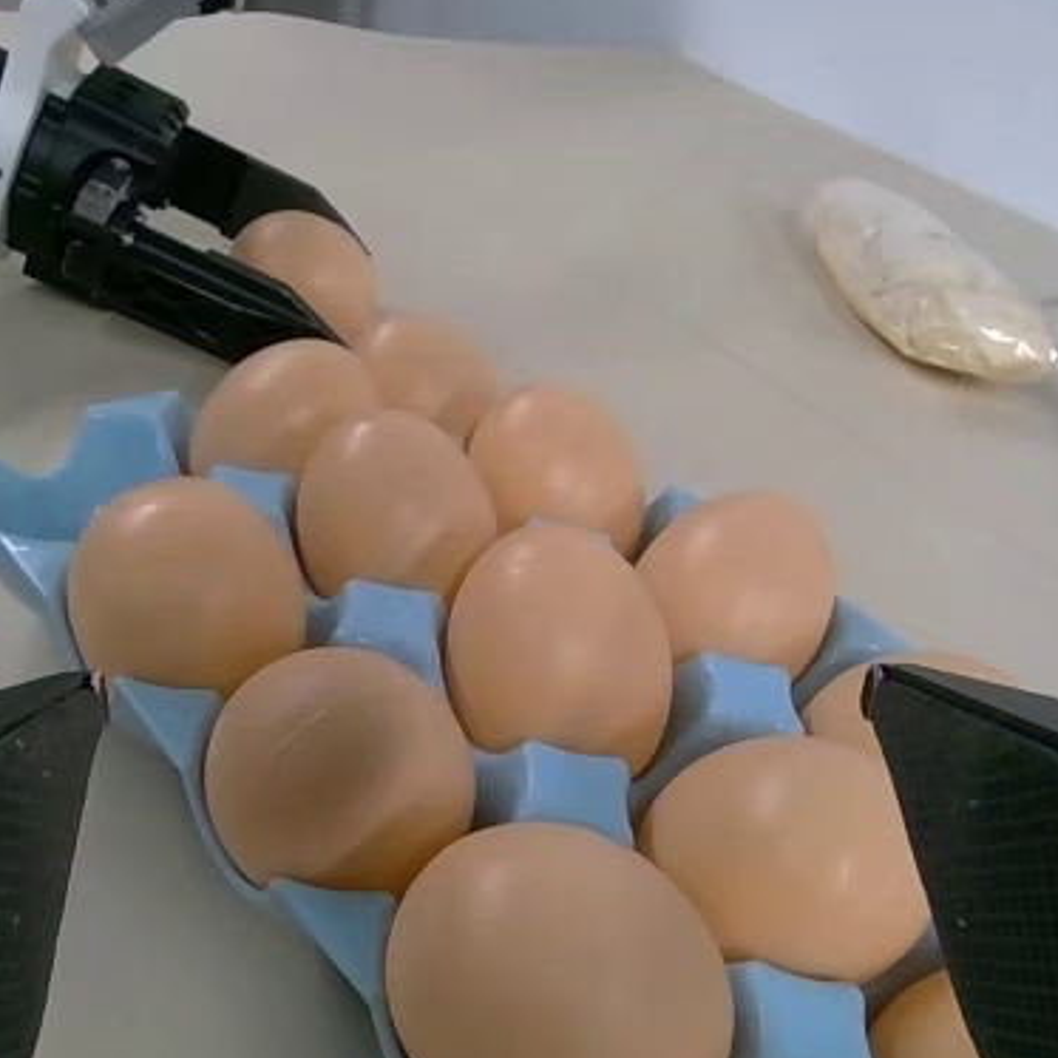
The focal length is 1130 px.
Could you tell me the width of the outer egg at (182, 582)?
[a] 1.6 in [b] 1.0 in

[a]

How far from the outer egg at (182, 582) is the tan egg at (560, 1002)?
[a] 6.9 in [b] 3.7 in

[b]

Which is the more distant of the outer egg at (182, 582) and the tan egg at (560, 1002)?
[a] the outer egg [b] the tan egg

[a]

